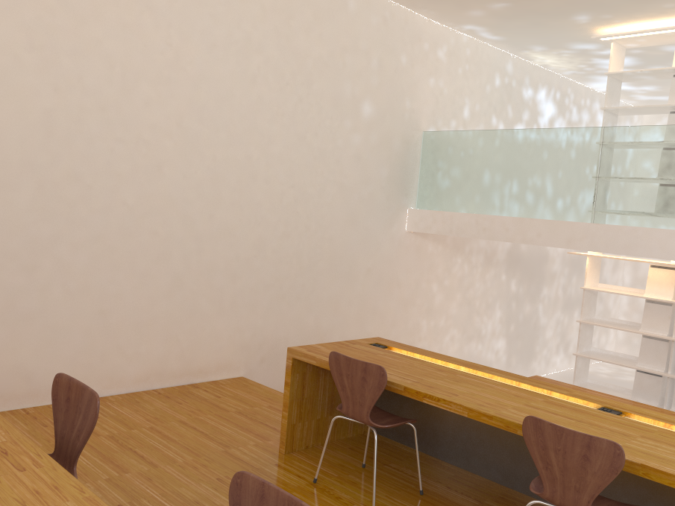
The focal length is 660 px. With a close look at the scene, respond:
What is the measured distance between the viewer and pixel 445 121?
675 centimetres

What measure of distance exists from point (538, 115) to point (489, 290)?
223 cm

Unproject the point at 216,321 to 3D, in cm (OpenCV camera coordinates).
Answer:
(-92, 53, 507)

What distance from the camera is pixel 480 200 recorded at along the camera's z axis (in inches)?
237

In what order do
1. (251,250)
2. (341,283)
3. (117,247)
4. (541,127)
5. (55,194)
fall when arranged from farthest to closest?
(541,127) → (341,283) → (251,250) → (117,247) → (55,194)

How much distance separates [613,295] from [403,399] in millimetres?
7169

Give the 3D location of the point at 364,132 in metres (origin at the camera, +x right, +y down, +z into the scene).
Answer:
(0.24, -1.09, 5.96)

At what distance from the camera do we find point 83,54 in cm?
416

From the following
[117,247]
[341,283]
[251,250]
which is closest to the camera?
[117,247]

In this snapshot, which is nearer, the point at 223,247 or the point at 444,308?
the point at 223,247

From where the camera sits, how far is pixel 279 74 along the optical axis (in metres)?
5.22

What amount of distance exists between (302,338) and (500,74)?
3.82 m

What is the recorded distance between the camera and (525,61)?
766cm

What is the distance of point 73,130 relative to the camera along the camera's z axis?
13.7ft

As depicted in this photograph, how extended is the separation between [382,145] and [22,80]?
3.17 meters

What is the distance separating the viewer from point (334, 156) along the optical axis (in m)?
5.73

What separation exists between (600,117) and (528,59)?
2144mm

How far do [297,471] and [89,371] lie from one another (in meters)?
1.73

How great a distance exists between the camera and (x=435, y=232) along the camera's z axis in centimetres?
625

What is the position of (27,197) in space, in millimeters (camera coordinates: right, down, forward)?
(-1869, -333, 4019)

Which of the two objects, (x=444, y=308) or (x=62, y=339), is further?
(x=444, y=308)

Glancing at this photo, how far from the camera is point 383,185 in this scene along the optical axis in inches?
245

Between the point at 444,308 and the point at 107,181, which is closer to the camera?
the point at 107,181
